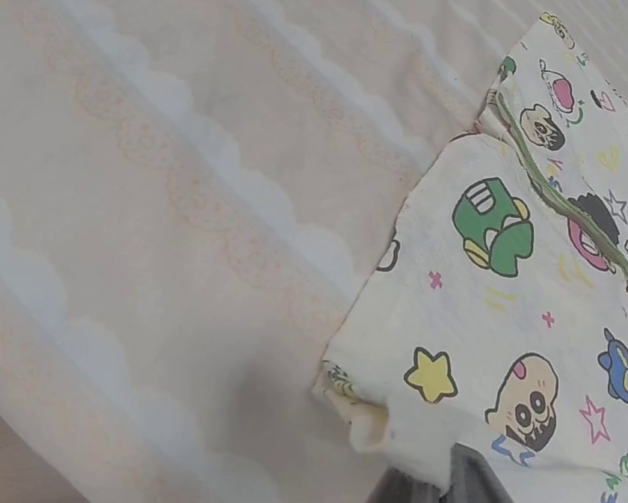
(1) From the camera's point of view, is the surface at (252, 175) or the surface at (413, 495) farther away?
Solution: The surface at (252, 175)
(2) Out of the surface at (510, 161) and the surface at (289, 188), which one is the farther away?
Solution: The surface at (510, 161)
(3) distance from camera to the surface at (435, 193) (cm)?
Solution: Approx. 16.7 centimeters
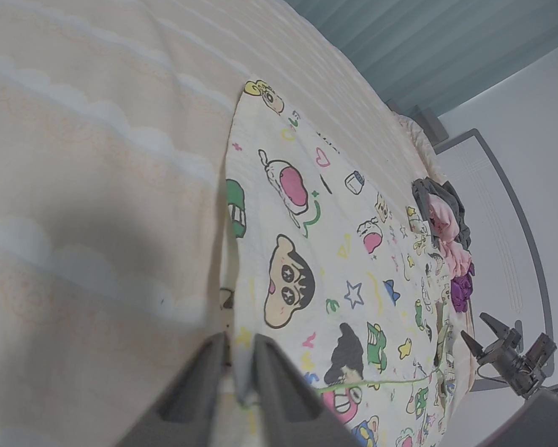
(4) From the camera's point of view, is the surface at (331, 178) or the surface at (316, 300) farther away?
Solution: The surface at (331, 178)
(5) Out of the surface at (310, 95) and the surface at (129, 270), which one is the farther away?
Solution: The surface at (310, 95)
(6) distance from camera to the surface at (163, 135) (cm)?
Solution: Approx. 10.9 centimeters
